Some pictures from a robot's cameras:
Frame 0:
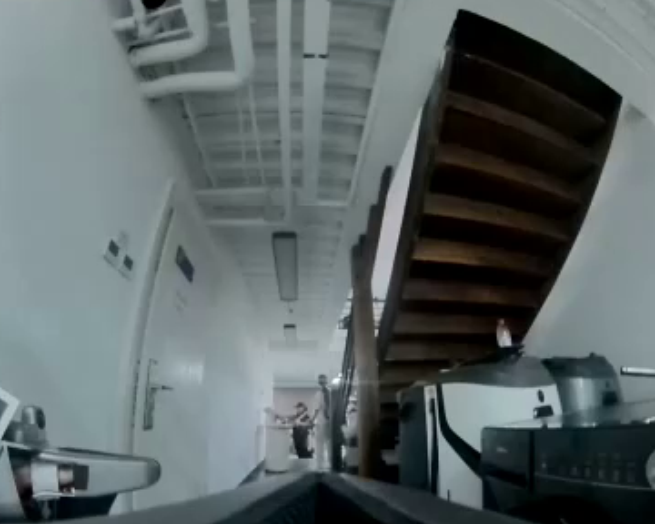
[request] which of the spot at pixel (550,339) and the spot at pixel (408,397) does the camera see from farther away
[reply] the spot at pixel (550,339)
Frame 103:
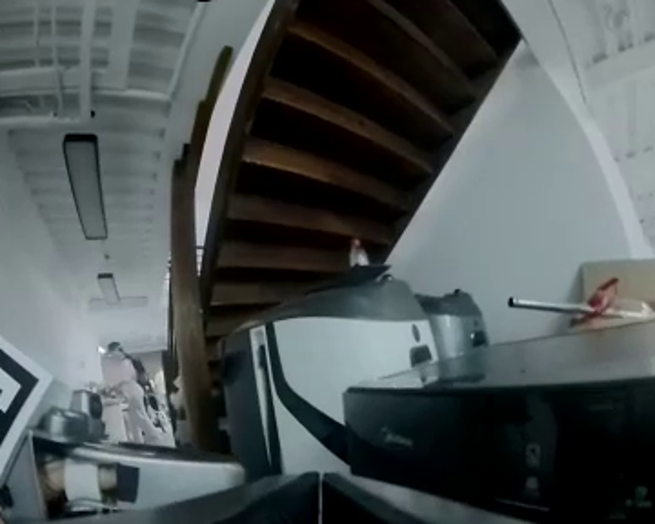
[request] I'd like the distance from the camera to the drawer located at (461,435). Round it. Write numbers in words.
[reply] eighteen centimetres
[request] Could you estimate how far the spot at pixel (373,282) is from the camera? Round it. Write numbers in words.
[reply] seventy-four centimetres
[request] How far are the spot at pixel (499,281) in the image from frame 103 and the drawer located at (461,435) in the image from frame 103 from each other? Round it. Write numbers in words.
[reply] one hundred fifty-five centimetres
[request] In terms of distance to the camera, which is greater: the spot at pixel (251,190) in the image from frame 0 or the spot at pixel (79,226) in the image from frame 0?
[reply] the spot at pixel (251,190) in the image from frame 0
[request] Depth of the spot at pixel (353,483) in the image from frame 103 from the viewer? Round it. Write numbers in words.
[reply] eight centimetres
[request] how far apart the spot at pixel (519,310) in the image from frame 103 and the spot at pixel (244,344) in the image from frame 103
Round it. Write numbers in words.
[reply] one hundred forty-five centimetres
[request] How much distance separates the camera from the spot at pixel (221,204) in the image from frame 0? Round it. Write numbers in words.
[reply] two hundred two centimetres
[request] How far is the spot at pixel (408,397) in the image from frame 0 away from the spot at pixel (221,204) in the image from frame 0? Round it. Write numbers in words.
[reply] one hundred eighty centimetres
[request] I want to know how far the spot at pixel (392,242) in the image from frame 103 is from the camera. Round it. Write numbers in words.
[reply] two hundred one centimetres
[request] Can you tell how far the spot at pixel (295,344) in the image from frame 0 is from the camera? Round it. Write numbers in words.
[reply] three hundred sixty-nine centimetres
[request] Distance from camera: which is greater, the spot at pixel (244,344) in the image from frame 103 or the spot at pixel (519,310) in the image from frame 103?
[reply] the spot at pixel (519,310) in the image from frame 103
